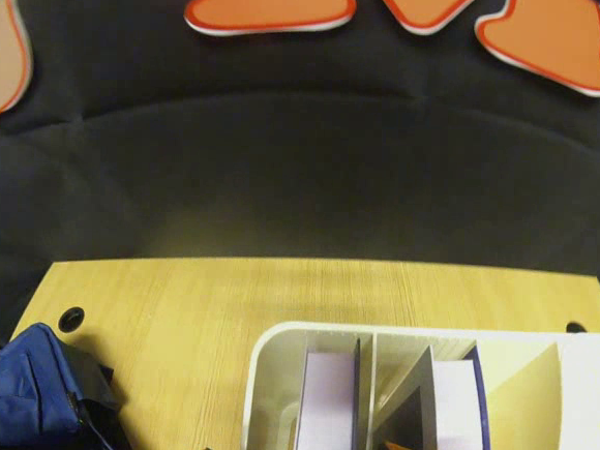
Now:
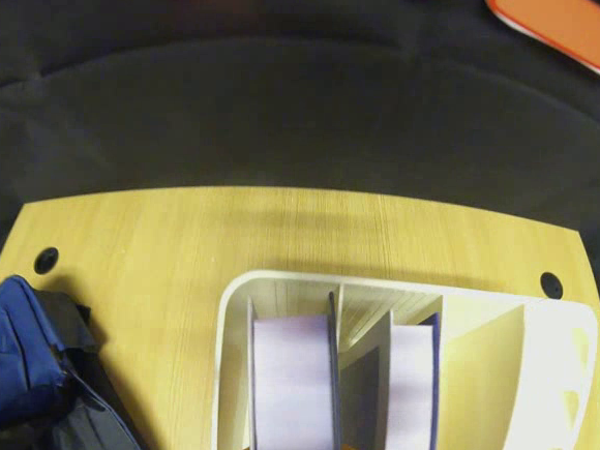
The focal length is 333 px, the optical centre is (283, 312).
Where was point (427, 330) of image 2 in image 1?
[469, 365]
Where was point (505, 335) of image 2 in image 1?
[541, 377]
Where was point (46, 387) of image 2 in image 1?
[58, 432]
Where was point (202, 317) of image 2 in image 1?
[229, 380]
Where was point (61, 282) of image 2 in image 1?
[85, 342]
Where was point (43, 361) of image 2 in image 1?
[59, 407]
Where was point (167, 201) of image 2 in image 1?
[195, 269]
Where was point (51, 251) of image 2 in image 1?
[76, 311]
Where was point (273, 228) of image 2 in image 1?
[300, 295]
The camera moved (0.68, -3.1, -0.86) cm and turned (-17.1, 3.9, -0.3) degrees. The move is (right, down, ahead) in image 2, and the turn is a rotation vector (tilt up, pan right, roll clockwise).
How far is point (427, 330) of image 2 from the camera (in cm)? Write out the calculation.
Same point in image 1: (469, 365)
Lens distortion: too large to triangulate
Depth ≈ 18.7 cm
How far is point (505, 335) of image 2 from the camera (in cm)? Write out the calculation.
Same point in image 1: (541, 377)
Lens distortion: too large to triangulate
Depth ≈ 25.9 cm
